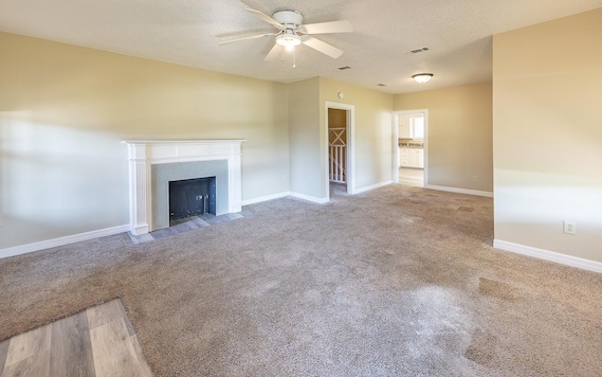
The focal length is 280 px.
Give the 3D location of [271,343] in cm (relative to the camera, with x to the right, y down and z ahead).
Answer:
(-19, 100, 182)

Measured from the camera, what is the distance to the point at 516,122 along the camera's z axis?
297 centimetres

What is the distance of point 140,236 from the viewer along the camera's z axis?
392cm

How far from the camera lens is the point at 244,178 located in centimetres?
551

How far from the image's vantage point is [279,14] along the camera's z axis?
2.53 m

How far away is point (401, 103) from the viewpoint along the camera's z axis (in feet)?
23.9

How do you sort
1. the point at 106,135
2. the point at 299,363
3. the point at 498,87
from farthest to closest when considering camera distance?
the point at 106,135 > the point at 498,87 > the point at 299,363

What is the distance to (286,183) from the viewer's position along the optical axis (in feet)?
20.4

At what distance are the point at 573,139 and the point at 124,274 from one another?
470 centimetres

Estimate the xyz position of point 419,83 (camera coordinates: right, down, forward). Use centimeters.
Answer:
(254, -225, 571)

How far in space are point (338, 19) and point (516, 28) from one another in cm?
200

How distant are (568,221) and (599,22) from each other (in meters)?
1.93

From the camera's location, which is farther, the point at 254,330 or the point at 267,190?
the point at 267,190

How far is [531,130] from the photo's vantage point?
9.45 ft

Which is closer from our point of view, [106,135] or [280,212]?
[106,135]

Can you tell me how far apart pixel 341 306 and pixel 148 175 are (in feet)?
10.9

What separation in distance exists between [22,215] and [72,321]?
2.11 m

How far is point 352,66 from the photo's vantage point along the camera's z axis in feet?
14.8

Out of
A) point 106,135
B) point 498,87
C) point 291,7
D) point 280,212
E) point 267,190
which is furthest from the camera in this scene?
point 267,190

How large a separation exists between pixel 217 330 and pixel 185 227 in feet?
8.70

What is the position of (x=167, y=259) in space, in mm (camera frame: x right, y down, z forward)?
(-1473, 789, 3154)

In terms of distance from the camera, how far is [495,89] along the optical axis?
122 inches

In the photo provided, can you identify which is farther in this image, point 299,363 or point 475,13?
point 475,13
